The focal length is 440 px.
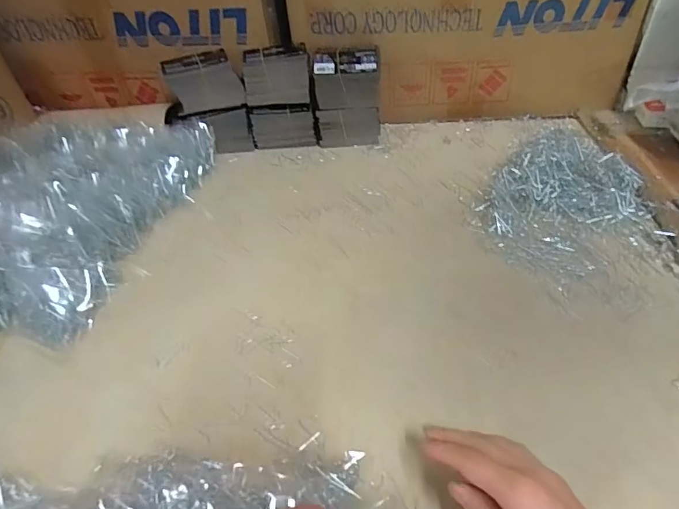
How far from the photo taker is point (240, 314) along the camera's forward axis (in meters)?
0.488

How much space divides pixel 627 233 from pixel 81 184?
72.8cm

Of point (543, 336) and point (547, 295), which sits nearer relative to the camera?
point (543, 336)

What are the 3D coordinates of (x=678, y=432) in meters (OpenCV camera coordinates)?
(0.289, 0.152, 0.350)

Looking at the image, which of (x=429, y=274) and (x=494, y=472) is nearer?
(x=494, y=472)

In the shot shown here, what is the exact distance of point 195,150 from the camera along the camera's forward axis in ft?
2.262

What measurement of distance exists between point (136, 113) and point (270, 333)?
49.9cm

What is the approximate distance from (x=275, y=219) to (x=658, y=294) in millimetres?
479

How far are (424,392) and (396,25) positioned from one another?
1.882 feet

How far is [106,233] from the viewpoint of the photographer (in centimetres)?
55.7

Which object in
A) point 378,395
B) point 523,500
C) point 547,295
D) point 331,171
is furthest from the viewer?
point 331,171

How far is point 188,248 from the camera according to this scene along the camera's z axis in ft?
1.918

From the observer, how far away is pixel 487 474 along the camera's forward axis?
0.262m

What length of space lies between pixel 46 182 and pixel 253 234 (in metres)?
0.287

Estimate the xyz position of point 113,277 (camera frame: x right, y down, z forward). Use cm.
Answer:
(-26.3, 2.8, 53.8)

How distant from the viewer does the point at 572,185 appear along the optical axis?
1.882 ft

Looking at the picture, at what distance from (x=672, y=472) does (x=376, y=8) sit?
0.692 meters

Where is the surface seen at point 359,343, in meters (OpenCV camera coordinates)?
(0.022, 0.090, 0.444)

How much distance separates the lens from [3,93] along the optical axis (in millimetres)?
730

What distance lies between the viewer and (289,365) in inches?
16.96

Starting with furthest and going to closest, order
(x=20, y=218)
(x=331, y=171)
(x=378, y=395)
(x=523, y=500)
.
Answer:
(x=331, y=171) → (x=20, y=218) → (x=378, y=395) → (x=523, y=500)

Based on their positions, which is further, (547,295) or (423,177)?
(423,177)

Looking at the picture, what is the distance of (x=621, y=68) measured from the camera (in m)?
0.730
